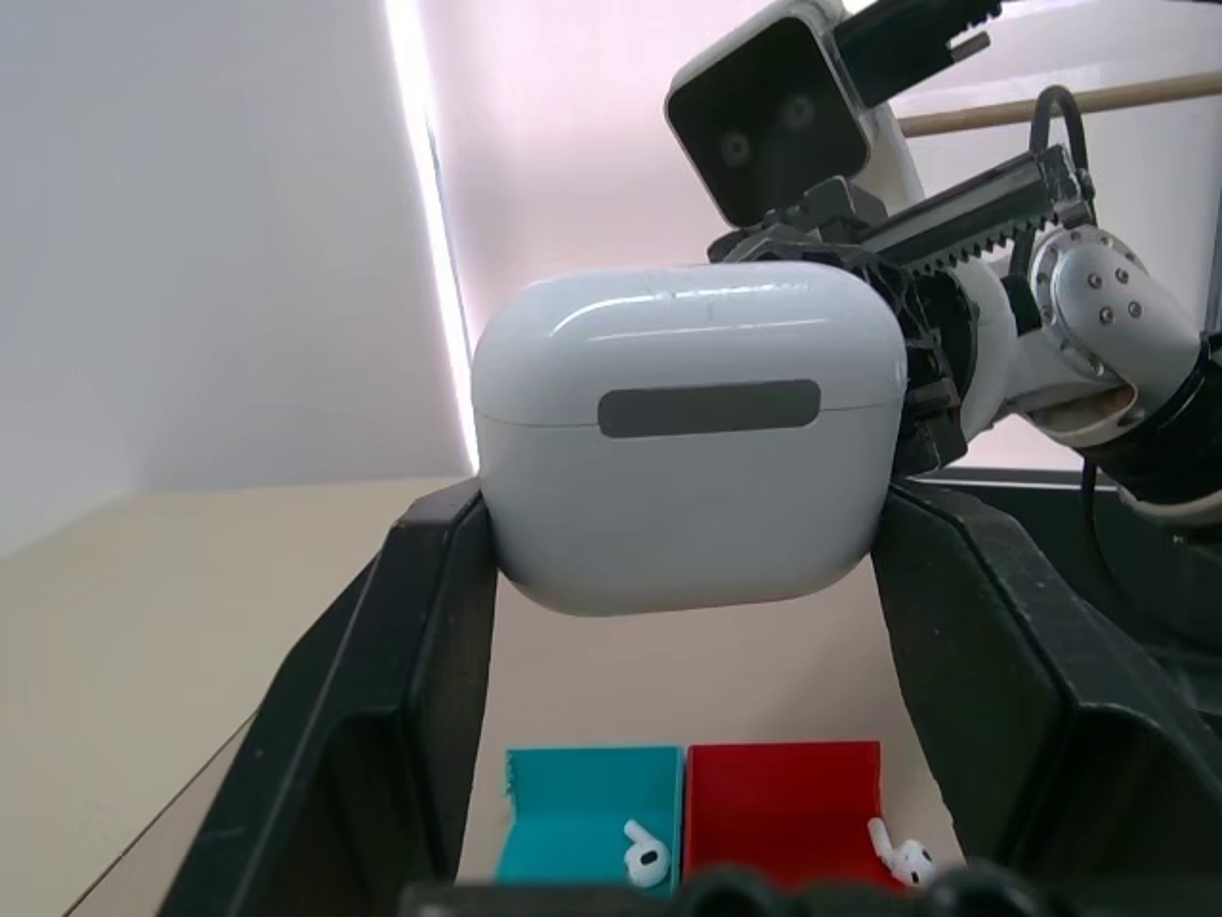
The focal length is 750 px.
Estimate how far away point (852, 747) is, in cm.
27.4
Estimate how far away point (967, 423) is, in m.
0.170
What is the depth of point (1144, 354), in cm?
24.0
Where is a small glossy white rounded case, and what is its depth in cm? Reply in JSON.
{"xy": [684, 425], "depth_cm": 8.4}
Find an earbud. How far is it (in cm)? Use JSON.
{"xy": [646, 860], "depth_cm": 26.5}
